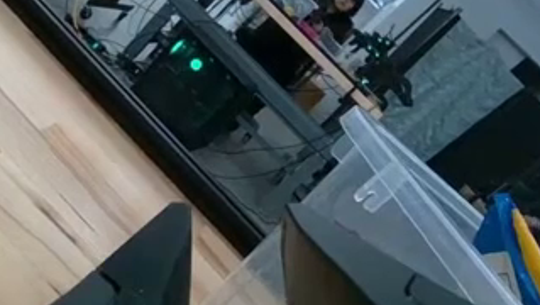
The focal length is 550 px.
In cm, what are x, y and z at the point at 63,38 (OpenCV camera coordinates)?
(-16.3, -9.1, 41.5)

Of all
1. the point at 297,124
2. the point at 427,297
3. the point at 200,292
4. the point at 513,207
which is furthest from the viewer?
the point at 297,124

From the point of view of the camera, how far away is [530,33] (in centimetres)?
407.0

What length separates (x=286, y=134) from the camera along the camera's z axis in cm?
352.5

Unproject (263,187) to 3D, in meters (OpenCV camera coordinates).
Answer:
(-0.053, 0.209, 3.402)

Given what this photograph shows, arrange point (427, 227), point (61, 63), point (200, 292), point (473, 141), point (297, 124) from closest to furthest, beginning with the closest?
point (427, 227), point (200, 292), point (61, 63), point (297, 124), point (473, 141)

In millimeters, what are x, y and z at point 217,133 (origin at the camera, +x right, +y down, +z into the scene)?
(-298, -109, 3058)

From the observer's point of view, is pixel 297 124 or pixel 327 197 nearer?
pixel 327 197

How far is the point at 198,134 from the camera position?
9.779 ft

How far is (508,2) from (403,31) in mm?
882

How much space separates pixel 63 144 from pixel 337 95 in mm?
2956

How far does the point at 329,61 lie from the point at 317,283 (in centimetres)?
295.2

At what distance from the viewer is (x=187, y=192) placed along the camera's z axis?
42.5 cm

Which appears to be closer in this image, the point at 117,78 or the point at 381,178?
the point at 381,178

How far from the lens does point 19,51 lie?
1.226ft

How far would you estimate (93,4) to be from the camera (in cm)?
323.5

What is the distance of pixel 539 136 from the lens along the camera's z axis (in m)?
4.250

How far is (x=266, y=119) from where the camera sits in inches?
139.20

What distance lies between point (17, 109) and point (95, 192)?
0.070 meters

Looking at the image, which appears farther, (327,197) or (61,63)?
(61,63)

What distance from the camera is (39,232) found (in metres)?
0.260

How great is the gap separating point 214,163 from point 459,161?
222.9cm
